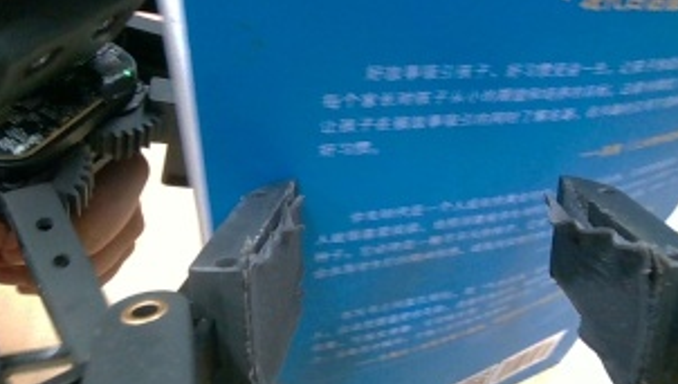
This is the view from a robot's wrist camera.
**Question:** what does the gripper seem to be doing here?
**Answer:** it looks like it's reaching in to grasp a blue book.

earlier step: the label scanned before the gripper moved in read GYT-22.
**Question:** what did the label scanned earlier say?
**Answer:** the scanned label read GYT-22.

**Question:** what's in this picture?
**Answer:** a blue book cover with lines of pale chinese text sits between two dark gripper jaws, with part of someone's hand showing at the left.

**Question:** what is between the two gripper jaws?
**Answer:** the blue printed cover

**Question:** How far is point (483, 221) from me, looking through this camera?
**Answer:** About 14.3 centimeters

**Question:** Determine whether point (295, 68) is located at a distance greater than 13 centimeters from the camera.
**Answer:** No

**Question:** is the back cover at (495, 133) behind point (391, 7) depth-wise
**Answer:** Yes

**Question:** Is point (99, 104) at a shallower depth than point (402, 97)?
**Answer:** No

